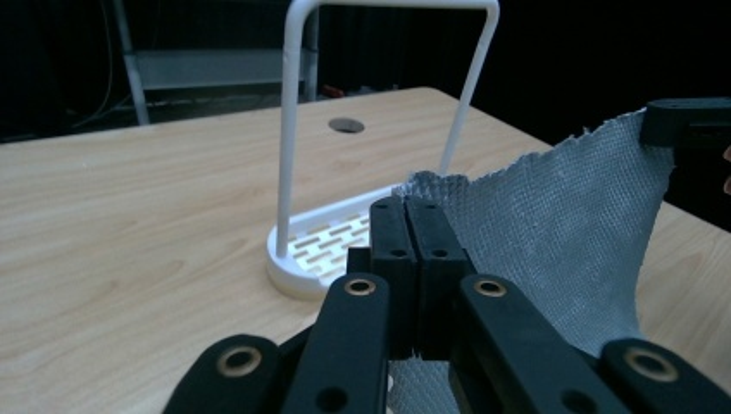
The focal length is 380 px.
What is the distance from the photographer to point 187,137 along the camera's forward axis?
426 mm

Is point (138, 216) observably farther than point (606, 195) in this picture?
Yes

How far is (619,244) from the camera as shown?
8.55 inches

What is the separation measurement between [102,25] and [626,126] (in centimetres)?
190.1

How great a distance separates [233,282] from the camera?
0.270 meters

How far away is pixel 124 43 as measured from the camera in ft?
4.266

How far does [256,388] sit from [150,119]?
200.6cm

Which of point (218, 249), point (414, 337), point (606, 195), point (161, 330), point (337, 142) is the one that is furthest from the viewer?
point (337, 142)

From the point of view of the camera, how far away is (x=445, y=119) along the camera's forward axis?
57.4 centimetres

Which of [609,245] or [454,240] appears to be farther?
[609,245]

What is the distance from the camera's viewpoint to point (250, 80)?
165.7 cm

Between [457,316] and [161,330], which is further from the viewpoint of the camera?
[161,330]

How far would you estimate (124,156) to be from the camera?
37.9 cm

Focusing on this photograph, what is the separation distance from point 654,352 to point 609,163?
0.185 metres

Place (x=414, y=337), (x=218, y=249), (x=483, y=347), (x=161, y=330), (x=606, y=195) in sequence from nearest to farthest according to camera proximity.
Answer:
(x=483, y=347), (x=414, y=337), (x=606, y=195), (x=161, y=330), (x=218, y=249)

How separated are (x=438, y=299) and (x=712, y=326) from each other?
0.351m

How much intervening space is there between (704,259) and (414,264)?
439mm

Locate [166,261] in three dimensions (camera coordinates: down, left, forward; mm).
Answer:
(40, 148, 276)

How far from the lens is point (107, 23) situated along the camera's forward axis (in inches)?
58.70

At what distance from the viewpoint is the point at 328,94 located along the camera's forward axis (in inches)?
90.94

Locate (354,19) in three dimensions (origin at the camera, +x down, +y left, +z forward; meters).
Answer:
(-1.085, 0.067, 2.157)

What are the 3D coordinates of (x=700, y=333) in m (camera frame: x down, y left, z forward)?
(0.099, -0.262, 0.290)

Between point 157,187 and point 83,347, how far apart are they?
0.544 feet
